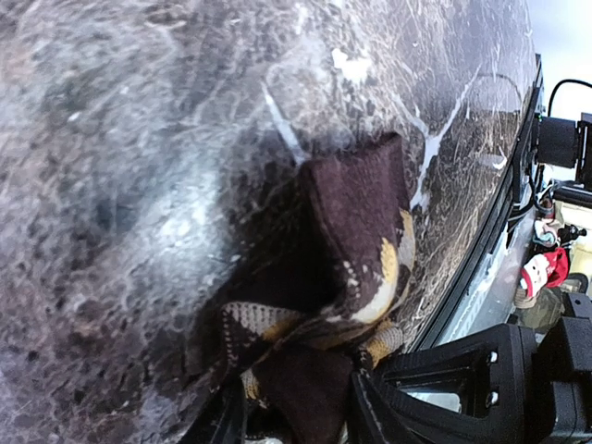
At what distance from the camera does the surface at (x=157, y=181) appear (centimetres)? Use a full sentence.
Seen from the camera, the surface at (x=157, y=181) lies at a depth of 6.6 centimetres.
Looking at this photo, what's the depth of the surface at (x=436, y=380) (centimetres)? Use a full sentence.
The surface at (x=436, y=380) sits 13.0 centimetres from the camera.
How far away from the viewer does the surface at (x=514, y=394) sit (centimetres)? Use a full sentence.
From the viewpoint of this photo, the surface at (x=514, y=394) is 9.4 centimetres away.
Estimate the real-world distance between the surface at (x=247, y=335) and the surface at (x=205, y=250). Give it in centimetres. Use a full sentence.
The actual distance between the surface at (x=247, y=335) and the surface at (x=205, y=250) is close to 2.6 centimetres.
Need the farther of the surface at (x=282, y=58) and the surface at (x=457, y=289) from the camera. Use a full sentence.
In this photo, of the surface at (x=282, y=58) and the surface at (x=457, y=289), the more distant one is the surface at (x=457, y=289).
